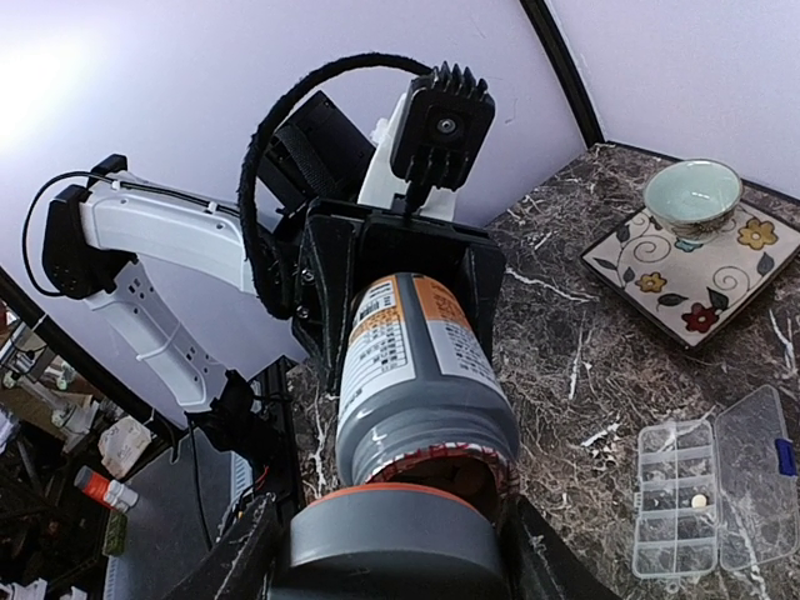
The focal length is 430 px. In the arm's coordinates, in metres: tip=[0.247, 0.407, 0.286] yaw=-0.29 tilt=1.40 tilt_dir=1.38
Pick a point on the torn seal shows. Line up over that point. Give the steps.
Torn seal shows: at (491, 455)
Where the gripper would land: (389, 518)
Error right in the picture ≈ 0.026 m
Error up in the picture ≈ 0.011 m
Picture right, in the arm's axes = (cos(yaw), sin(yaw)) = (cos(-0.29), sin(-0.29)) = (0.958, -0.286)
Picture up, in the arm's axes = (-sin(yaw), cos(yaw)) = (0.286, 0.958)
Move = error right × picture right + error up × picture up = 0.026 × (0.958, -0.286) + 0.011 × (0.286, 0.958) = (0.028, 0.003) m
New position = tip + move = (0.247, 0.407) + (0.028, 0.003) = (0.275, 0.410) m
Length of the move = √(0.028² + 0.003²) = 0.028 m
Lined up already (within 0.02 m)? 0.028 ≥ 0.02, so no
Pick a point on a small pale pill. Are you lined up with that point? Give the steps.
Small pale pill: at (700, 500)
Where the gripper would land: (389, 518)
Error right in the picture ≈ 0.117 m
Error up in the picture ≈ 0.060 m
Picture right, in the arm's axes = (cos(yaw), sin(yaw)) = (cos(-0.29), sin(-0.29)) = (0.958, -0.286)
Picture up, in the arm's axes = (-sin(yaw), cos(yaw)) = (0.286, 0.958)
Move = error right × picture right + error up × picture up = 0.117 × (0.958, -0.286) + 0.060 × (0.286, 0.958) = (0.129, 0.024) m
New position = tip + move = (0.247, 0.407) + (0.129, 0.024) = (0.376, 0.431) m
Length of the move = √(0.129² + 0.024²) = 0.131 m
Lined up (within 0.02 m)? 0.131 ≥ 0.02, so no
